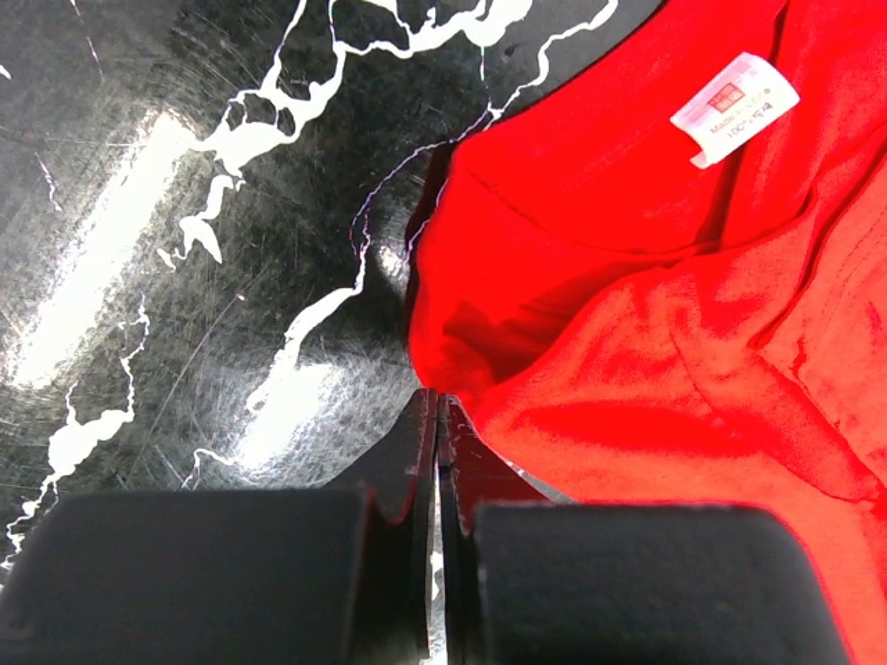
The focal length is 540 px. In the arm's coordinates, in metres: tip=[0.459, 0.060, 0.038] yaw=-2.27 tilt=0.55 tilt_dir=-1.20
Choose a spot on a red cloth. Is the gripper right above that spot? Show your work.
Red cloth: pixel (654, 329)
Where the gripper would land: (423, 380)
Error right in the image ≈ 0.074 m
Error up in the image ≈ 0.013 m
Image right, in the arm's axes = (cos(yaw), sin(yaw)) = (cos(-2.27), sin(-2.27)) = (-0.644, -0.765)
Image up, in the arm's axes = (-sin(yaw), cos(yaw)) = (0.765, -0.644)
Move = error right · image right + error up · image up = 0.074 · (-0.644, -0.765) + 0.013 · (0.765, -0.644) = (-0.038, -0.065) m
New position = tip + move = (0.459, 0.060) + (-0.038, -0.065) = (0.421, -0.005) m
Distance to move = √((-0.038)² + (-0.065)²) = 0.075 m
Lined up (within 0.02 m)? 0.075 ≥ 0.02, so no
